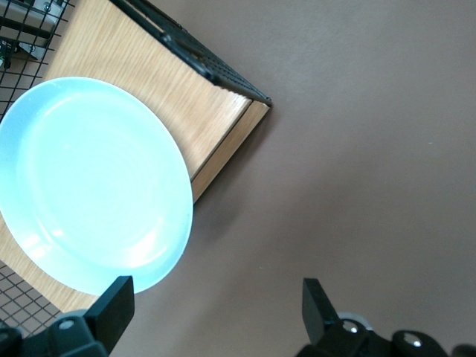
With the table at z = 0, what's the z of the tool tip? 0.23 m
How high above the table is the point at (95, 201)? 0.16 m
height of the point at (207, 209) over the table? 0.00 m
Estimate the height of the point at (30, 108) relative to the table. 0.18 m
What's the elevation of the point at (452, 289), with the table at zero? 0.00 m
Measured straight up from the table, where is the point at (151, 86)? 0.16 m
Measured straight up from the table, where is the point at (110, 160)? 0.16 m
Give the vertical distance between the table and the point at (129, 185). 0.16 m
